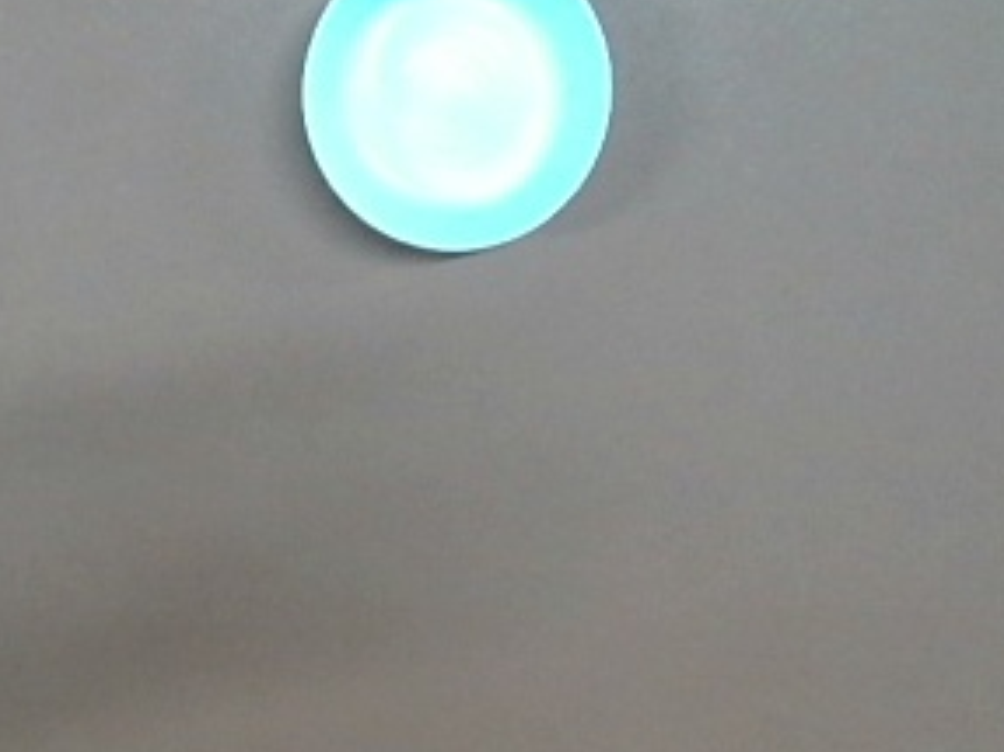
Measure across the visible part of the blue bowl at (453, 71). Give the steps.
Physical size ≈ 12.2 cm
Edges: (302, 90), (610, 90)
Size in pixels = 610 − 302 = 308 px
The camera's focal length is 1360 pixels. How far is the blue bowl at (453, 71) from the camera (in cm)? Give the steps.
Depth = focal length × physical size / size in pixels = 1360 × 12.2 / 308 = 53.9 cm
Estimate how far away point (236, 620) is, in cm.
62.7
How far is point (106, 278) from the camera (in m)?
0.584
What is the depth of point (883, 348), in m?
0.590
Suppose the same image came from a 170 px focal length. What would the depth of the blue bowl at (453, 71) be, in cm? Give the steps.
Depth = focal length × physical size / size in pixels = 170 × 12.2 / 308 = 6.7 cm
